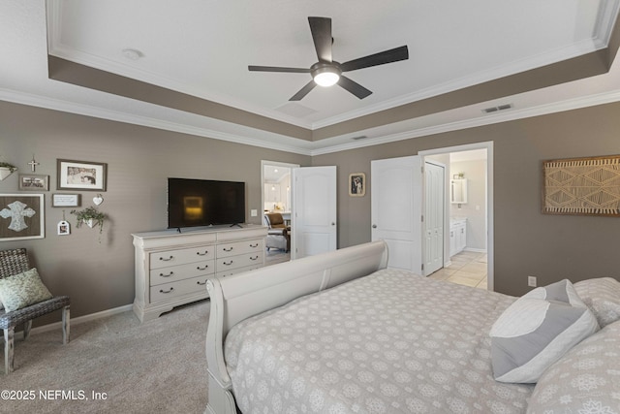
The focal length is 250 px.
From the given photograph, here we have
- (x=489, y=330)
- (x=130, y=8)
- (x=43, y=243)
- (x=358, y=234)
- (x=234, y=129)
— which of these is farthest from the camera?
(x=358, y=234)

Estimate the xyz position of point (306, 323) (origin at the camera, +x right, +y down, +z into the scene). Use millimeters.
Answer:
(-20, 673, 1468)

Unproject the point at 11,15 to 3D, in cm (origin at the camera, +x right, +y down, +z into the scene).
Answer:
(-180, -116, 153)

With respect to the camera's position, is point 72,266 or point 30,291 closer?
point 30,291

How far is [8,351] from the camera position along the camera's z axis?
80.6 inches

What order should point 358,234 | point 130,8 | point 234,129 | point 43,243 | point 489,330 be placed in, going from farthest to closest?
point 358,234
point 234,129
point 43,243
point 130,8
point 489,330

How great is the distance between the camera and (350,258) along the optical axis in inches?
91.9

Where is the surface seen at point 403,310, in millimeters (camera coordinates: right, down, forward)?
(609, 675, 1651)

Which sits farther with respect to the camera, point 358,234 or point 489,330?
point 358,234

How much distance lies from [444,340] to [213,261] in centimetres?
296

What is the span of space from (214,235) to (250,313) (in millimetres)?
2119

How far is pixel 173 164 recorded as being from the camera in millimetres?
3604

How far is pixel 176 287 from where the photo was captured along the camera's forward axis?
3162 millimetres

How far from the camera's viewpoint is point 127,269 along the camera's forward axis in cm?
327

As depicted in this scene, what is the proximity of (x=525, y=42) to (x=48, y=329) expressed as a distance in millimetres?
5470

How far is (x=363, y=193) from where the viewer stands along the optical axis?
4695 mm

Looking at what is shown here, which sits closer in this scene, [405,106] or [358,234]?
[405,106]

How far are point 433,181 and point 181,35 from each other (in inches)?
168

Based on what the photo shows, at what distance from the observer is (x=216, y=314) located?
56.3 inches

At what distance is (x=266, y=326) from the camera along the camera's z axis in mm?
1417

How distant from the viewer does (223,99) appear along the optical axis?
3391mm

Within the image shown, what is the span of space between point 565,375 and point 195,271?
3421 millimetres

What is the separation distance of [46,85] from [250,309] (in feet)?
9.56
